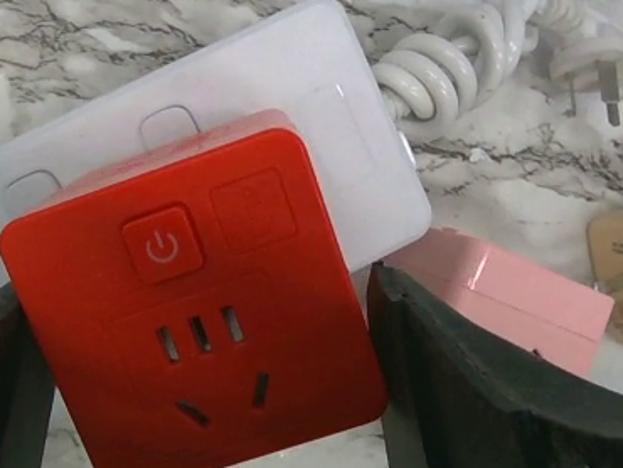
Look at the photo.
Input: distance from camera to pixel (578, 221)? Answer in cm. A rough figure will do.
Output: ~29 cm.
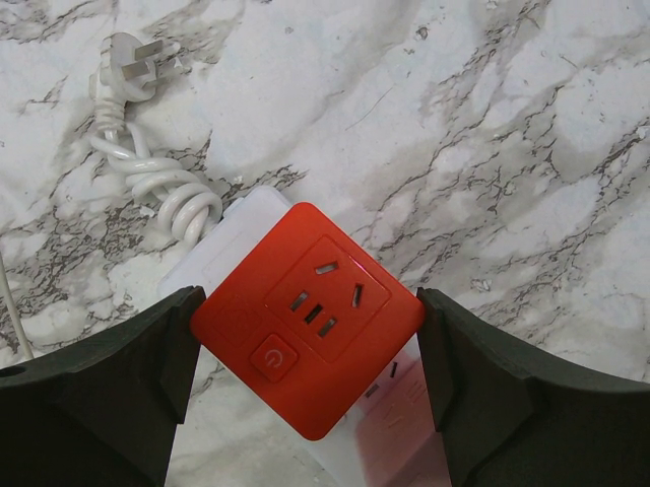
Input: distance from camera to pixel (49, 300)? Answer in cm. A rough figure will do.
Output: ~23 cm.
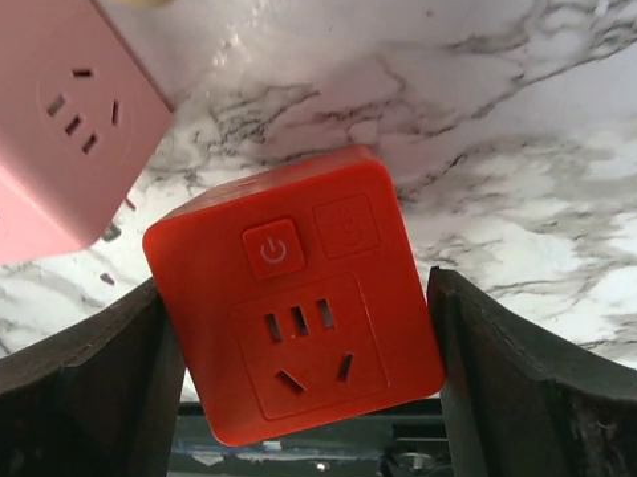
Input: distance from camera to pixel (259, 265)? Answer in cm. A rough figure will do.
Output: ~12 cm.
